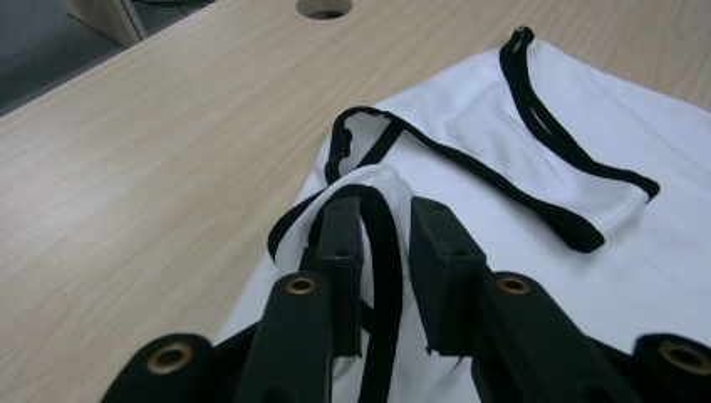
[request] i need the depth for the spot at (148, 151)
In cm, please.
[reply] 22.0 centimeters
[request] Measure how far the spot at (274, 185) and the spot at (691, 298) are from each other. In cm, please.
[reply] 21.0 centimeters
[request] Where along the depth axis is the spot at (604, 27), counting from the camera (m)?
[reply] 0.301 meters
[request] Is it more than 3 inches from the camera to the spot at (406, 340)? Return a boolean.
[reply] True
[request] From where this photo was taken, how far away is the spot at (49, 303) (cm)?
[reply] 16.6 centimeters
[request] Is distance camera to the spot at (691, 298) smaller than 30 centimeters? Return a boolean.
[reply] True
